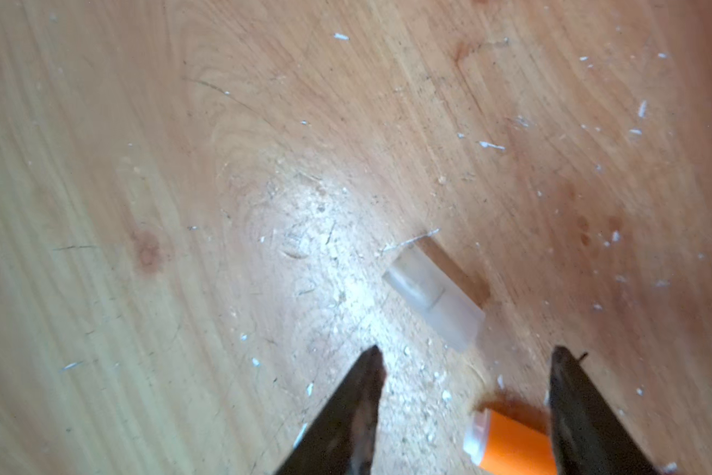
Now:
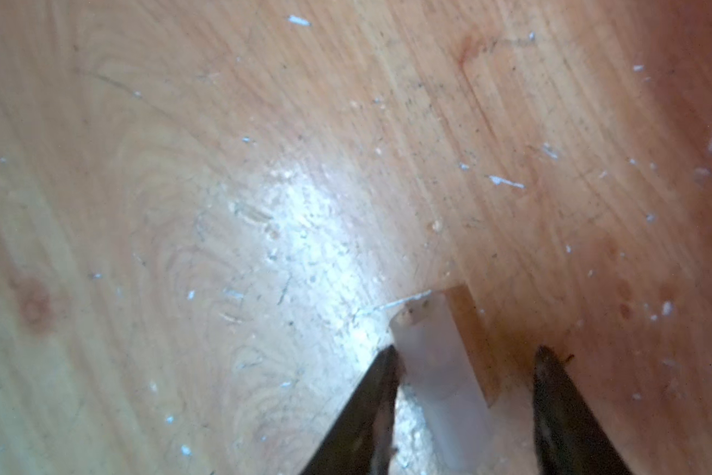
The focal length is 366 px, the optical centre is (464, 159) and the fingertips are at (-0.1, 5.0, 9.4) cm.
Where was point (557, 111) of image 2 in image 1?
[526, 92]
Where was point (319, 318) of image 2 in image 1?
[356, 254]
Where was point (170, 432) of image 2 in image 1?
[244, 347]
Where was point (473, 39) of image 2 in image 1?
[464, 44]
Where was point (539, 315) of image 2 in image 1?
[519, 245]
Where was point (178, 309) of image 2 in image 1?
[253, 250]
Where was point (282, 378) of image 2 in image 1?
[329, 301]
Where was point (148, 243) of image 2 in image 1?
[231, 202]
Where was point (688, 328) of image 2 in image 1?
[633, 251]
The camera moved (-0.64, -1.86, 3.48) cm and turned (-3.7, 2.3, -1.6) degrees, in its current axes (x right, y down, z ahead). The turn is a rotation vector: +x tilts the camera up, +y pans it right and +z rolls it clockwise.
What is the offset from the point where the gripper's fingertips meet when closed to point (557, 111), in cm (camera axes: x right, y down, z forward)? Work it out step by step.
In image 1: (526, 92)
Lens distortion: small
With the camera's turn undone = (526, 92) rotated by (3.7, -2.3, 1.6) degrees = (514, 69)
Shift in x = 514 - 557 = -43 px
Pixels from centre = 514 - 464 = 50 px
Depth = (focal length * move right - pixels from centre * move ahead) / shift = (366 * (-0.64) - 50 * 3.48) / (-43) = (-234.24 - 174) / (-43) = -408.24 / (-43) = 9.5 cm
Right of the camera = (x - centre x) * depth / focal length = (557 - 464) * 9.5 / 366 = 2.4 cm
Down from the camera = (y - centre y) * depth / focal length = (111 - 159) * 9.5 / 366 = -1.2 cm
Offset = (right, down, depth) - fingertips = (2.4, -1.2, 9.5) - (-0.1, 5.0, 9.4) = (2.5, -6.2, 0.1) cm
Between the fingers? no
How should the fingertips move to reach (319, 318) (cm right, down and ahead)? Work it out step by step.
In image 1: (356, 254)
Lens distortion: small
With the camera's turn undone = (356, 254) rotated by (3.7, -2.3, 1.6) degrees = (339, 227)
Shift in y = 227 - 318 = -91 px
Pixels from centre = 227 - 159 = 68 px
Depth = (focal length * move down - pixels from centre * move ahead) / shift = (366 * (-1.86) - 68 * 3.48) / (-91) = (-680.76 - 236.64) / (-91) = -917.4 / (-91) = 10.1 cm
Right of the camera ≈ -4.0 cm
Down from the camera ≈ 4.1 cm
Offset = (right, down, depth) - fingertips = (-4.0, 4.1, 10.1) - (-0.1, 5.0, 9.4) = (-3.9, -0.9, 0.7) cm
Between the fingers? maybe
